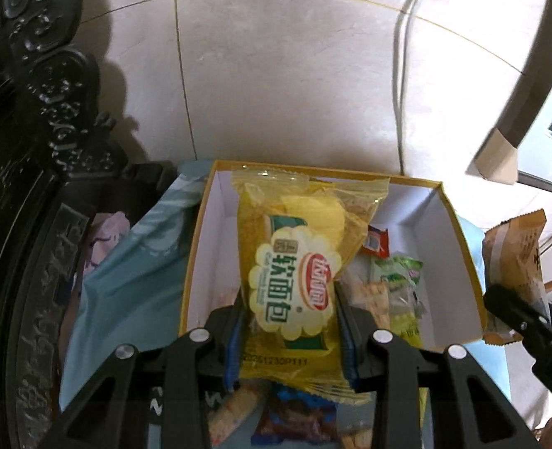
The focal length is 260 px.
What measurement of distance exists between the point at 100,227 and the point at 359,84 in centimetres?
45.0

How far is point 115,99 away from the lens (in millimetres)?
274

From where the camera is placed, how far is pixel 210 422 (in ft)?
0.712

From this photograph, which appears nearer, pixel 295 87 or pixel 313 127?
pixel 295 87

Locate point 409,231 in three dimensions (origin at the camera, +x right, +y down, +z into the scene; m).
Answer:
(0.229, 0.012, 0.395)

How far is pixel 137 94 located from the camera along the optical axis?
0.901 feet

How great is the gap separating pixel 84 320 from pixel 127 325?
6.9cm

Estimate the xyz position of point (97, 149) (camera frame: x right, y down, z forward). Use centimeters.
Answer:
(-22.2, -9.2, 25.0)

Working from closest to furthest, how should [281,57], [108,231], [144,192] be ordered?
[281,57], [144,192], [108,231]

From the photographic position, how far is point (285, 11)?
0.650ft

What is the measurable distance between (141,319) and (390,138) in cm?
43.2

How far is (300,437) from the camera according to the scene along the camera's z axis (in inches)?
7.34

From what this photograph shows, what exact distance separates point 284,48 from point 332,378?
0.298 metres

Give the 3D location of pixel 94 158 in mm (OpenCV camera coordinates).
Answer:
(-236, -84, 260)

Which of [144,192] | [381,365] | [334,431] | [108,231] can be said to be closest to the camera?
[381,365]

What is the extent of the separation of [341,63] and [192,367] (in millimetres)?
309

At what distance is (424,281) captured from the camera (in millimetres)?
344

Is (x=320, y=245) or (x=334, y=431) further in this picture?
(x=334, y=431)

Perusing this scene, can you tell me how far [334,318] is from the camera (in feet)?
0.297

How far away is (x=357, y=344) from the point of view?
7.2cm

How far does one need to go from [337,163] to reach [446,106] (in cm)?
19.2

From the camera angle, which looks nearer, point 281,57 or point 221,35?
point 221,35

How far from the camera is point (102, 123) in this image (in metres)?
0.222
